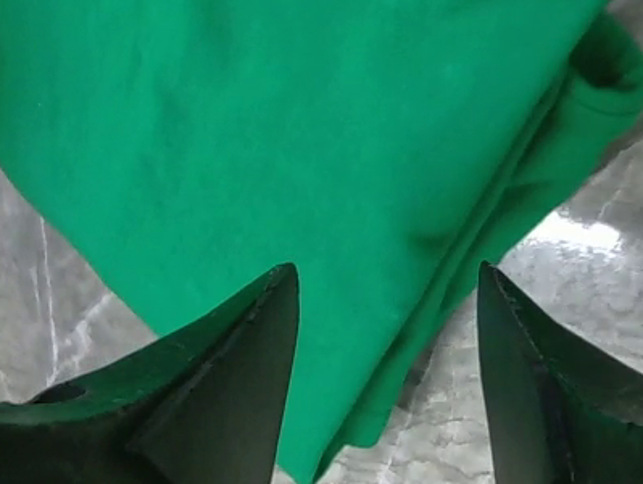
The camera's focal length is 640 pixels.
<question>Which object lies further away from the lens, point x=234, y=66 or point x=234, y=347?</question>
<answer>Point x=234, y=66.</answer>
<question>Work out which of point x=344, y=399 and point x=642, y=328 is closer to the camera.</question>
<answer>Point x=642, y=328.</answer>
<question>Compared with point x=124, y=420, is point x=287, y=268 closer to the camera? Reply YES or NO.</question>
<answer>NO.</answer>
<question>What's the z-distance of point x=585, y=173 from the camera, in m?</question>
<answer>0.157 m.</answer>
